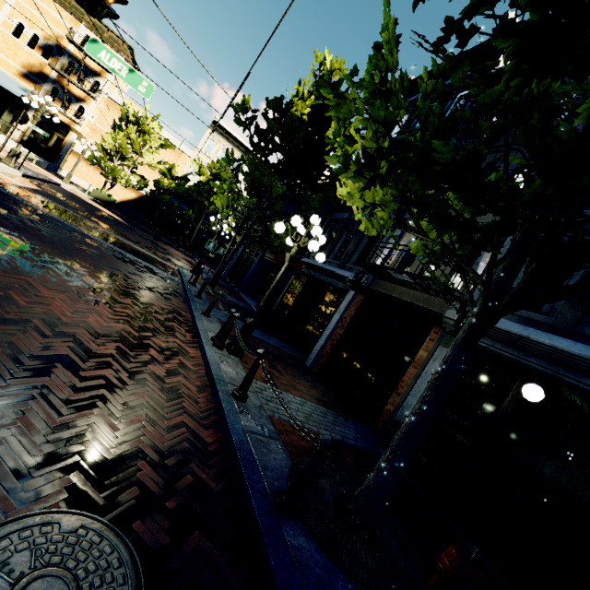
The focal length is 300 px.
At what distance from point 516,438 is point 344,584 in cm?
448

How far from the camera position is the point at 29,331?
3.52 metres

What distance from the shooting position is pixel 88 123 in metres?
26.8

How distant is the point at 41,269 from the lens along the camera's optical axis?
536cm

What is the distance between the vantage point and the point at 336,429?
19.7 ft

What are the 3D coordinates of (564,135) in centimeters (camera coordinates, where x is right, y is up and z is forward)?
(179, 106, 196)

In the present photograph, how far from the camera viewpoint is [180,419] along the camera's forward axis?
360 centimetres

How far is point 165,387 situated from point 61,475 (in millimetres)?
1906

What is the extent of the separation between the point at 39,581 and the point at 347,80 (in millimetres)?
5007

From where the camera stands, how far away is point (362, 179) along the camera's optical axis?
366 cm

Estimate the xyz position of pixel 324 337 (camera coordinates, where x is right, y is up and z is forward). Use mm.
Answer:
(1027, -1517, 10438)

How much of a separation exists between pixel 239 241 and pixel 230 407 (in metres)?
10.7

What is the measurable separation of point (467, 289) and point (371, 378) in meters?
5.17

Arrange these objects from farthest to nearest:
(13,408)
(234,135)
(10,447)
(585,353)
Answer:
(234,135)
(585,353)
(13,408)
(10,447)

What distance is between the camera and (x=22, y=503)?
188 centimetres

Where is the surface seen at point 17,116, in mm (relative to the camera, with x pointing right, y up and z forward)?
(-11078, 7110, 11758)

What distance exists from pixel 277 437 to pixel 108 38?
3434cm

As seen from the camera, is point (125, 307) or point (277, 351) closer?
point (125, 307)

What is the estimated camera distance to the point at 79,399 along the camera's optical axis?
2.97 m

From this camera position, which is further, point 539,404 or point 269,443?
point 539,404

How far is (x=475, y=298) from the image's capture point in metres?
6.95

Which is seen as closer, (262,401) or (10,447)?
(10,447)

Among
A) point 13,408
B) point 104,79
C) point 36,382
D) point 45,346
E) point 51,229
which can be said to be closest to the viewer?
point 13,408
